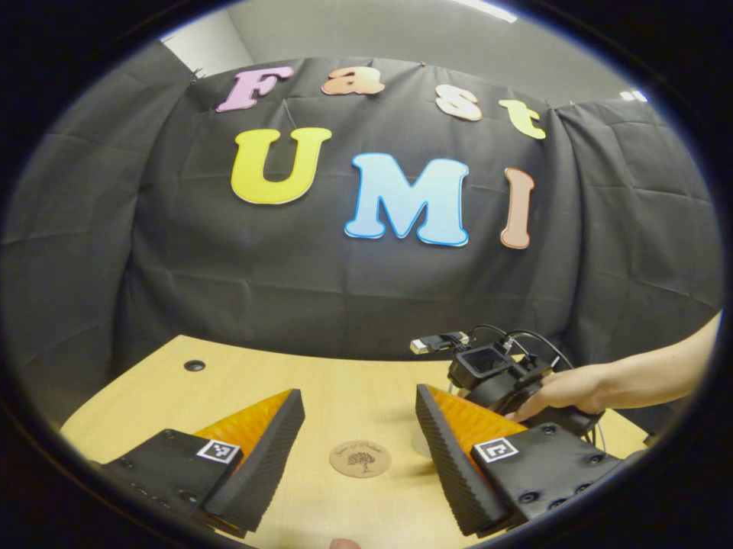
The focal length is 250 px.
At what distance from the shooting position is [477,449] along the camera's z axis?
0.062 meters

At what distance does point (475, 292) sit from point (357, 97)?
1.000 meters

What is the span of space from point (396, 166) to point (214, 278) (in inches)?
30.53

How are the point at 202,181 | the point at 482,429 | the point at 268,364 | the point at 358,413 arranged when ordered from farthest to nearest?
the point at 202,181 > the point at 268,364 > the point at 358,413 > the point at 482,429

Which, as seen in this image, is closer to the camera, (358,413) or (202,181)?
(358,413)

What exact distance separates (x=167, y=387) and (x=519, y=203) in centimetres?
128.2

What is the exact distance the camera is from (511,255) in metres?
0.801

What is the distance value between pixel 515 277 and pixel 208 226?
1146 mm

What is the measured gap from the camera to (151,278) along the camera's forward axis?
0.676 metres

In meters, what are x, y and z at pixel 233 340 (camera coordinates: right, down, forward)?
(-0.473, 0.266, 0.746)

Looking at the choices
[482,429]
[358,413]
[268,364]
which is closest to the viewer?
[482,429]

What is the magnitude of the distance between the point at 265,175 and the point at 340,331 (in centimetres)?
67.0

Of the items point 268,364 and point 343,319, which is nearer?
point 268,364

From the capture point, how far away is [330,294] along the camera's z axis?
0.781 meters

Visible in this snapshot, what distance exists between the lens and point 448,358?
0.827 metres

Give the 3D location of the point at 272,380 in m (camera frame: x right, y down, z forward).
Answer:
(-0.231, 0.296, 0.517)

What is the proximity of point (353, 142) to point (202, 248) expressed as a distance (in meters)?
0.686

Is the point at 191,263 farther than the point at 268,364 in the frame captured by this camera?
Yes

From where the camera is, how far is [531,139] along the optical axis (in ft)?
2.519

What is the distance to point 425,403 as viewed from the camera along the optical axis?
116 millimetres

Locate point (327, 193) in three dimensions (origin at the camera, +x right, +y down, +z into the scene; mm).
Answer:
(-129, -307, 762)

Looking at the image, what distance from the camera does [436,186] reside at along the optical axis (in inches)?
30.52

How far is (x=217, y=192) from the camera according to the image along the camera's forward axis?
70.7cm
